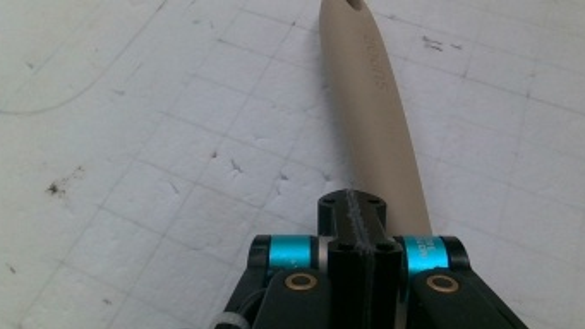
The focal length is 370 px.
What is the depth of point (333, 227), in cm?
8.3
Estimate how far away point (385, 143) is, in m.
0.099
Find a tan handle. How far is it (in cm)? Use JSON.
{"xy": [369, 107], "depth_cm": 10.1}
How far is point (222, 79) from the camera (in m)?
0.140
